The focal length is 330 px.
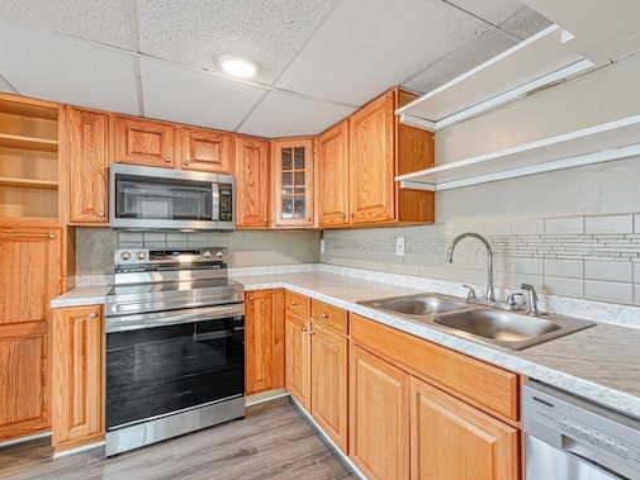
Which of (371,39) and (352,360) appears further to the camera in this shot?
(352,360)

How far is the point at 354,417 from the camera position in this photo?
1673mm

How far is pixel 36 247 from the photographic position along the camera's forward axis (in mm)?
2266

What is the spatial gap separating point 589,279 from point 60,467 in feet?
9.28

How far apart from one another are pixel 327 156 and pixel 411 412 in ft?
6.27

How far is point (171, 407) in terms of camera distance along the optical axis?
215 centimetres

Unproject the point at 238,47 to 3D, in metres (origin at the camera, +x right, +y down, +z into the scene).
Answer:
(-0.36, -0.88, 1.55)

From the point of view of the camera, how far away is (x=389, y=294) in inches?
75.0

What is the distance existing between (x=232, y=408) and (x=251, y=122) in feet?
6.66

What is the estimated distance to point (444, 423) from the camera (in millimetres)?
1119

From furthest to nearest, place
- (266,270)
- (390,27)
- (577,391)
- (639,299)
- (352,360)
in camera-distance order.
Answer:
(266,270) > (352,360) > (390,27) > (639,299) > (577,391)

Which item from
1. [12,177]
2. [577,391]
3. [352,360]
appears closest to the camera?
[577,391]

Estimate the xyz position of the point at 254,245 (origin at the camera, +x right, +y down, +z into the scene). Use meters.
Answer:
(-0.58, 0.05, 3.10)

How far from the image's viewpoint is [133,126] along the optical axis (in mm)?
2474

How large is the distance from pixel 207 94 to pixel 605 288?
7.36 ft

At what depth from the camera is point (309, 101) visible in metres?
2.10

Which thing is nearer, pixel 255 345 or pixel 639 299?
pixel 639 299

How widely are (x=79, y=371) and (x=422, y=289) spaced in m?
2.07

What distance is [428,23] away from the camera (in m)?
1.28

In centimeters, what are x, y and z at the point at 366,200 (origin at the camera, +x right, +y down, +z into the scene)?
(32, -25, 209)

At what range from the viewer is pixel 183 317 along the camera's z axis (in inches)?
85.8

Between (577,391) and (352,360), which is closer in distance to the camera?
(577,391)

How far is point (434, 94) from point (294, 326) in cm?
172
